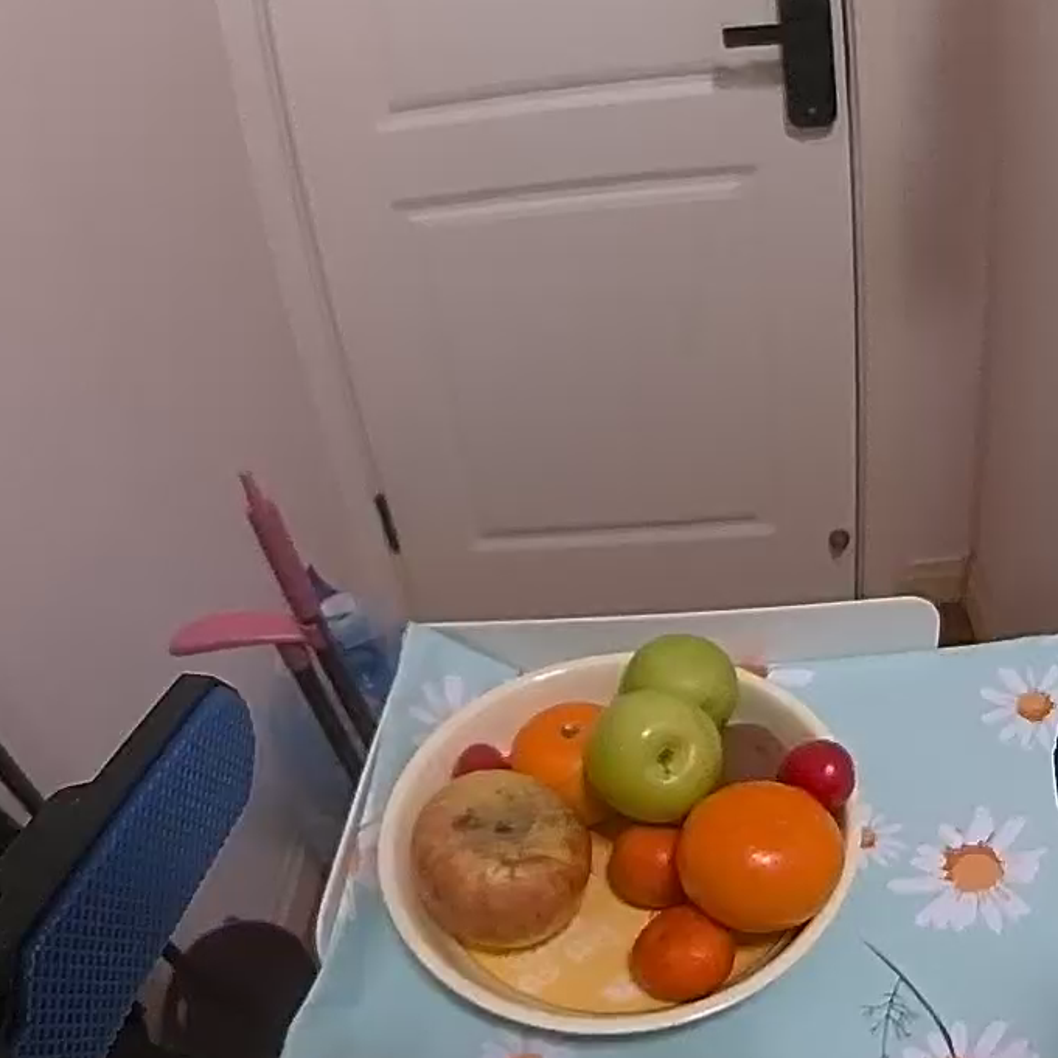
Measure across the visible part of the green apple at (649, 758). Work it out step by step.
Physical size ~ 5.2 cm
Endpoints: (605, 803), (700, 708)
Apparent size = sqrt((700 - 605)**2 + (803 - 708)**2) = 134 px
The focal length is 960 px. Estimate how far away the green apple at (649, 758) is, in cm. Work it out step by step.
Distance from the camera = focal length * physical size / apparent size = 960 * 5.2 / 134 = 37.3 cm
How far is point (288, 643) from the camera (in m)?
0.605
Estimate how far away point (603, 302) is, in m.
1.316
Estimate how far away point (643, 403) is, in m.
1.394
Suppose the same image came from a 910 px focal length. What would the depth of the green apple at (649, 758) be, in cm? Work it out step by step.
Distance from the camera = focal length * physical size / apparent size = 910 * 5.2 / 134 = 35.3 cm
